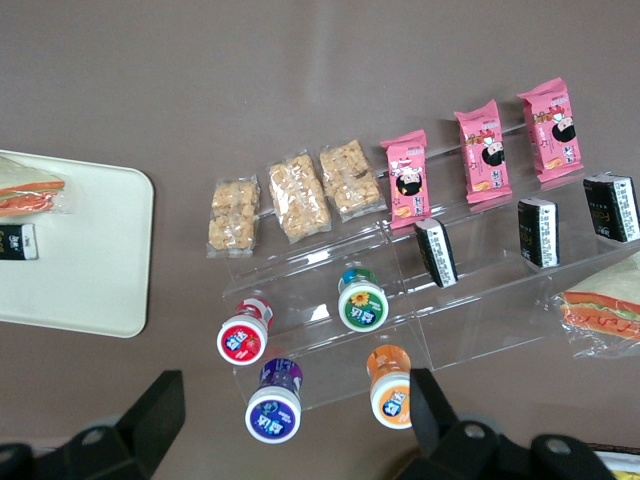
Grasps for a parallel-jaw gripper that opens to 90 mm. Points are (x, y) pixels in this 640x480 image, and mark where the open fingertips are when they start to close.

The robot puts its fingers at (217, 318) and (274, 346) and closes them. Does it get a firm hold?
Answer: Yes

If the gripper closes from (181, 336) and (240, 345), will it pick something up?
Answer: No

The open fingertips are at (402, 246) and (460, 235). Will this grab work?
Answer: Yes

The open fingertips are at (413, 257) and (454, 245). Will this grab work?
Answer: Yes

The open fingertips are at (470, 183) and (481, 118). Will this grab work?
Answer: No

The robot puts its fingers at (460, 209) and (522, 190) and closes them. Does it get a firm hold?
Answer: No

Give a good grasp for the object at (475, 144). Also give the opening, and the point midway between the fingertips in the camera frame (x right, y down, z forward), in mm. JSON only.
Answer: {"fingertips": [[450, 179], [506, 153]], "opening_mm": 81, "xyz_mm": [210, -101, 524]}

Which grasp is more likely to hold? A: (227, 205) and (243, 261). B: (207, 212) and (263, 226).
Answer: B

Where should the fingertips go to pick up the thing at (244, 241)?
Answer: [[206, 216], [265, 219]]

